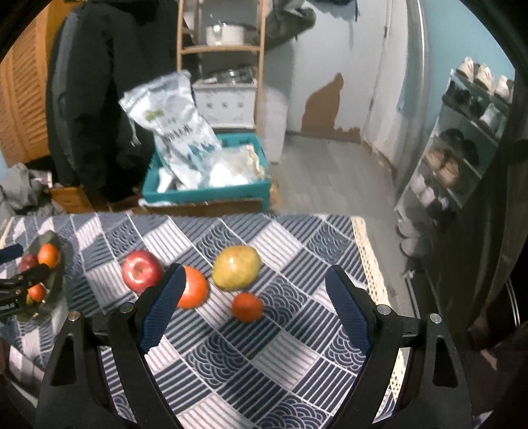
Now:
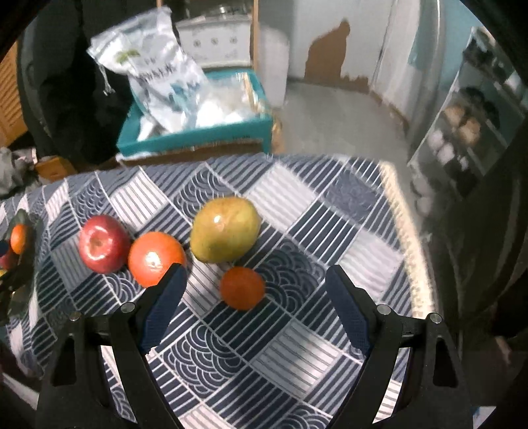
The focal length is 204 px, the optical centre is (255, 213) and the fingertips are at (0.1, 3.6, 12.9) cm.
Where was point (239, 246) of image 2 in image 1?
[245, 278]
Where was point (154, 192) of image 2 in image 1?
[180, 237]
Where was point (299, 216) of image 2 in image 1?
[288, 259]
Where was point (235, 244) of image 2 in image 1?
[243, 276]
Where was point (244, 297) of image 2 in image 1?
[248, 313]
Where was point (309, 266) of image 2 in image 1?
[295, 294]
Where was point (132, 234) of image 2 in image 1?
[162, 267]
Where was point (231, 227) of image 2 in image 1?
[241, 265]
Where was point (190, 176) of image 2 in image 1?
[209, 228]
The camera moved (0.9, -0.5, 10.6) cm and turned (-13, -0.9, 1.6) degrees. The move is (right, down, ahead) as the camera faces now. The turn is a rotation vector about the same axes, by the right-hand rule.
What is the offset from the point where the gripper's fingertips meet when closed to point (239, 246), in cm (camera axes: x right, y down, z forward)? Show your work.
Same point in image 1: (245, 278)
Lens distortion: too large to triangulate
Estimated depth ≈ 20.1 cm
Right of the camera = (x - centre x) * depth / focal length = (239 - 255) * 20.1 / 204 = -1.6 cm
Down from the camera = (y - centre y) * depth / focal length = (246 - 213) * 20.1 / 204 = 3.3 cm
From the fingertips = (right, down, depth) - fingertips = (-1.6, 3.3, 20.1) - (0.1, 3.6, 12.9) = (-1.7, -0.3, 7.2) cm
Between the fingers? no
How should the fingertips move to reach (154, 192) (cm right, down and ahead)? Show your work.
Same point in image 1: (180, 237)
Lens distortion: too large to triangulate
Estimated depth ≈ 26.8 cm
Right of the camera ≈ -14.6 cm
Down from the camera ≈ -3.0 cm
From the fingertips = (right, down, depth) - fingertips = (-14.6, -3.0, 26.8) - (0.1, 3.6, 12.9) = (-14.7, -6.6, 13.9) cm
Between the fingers? no
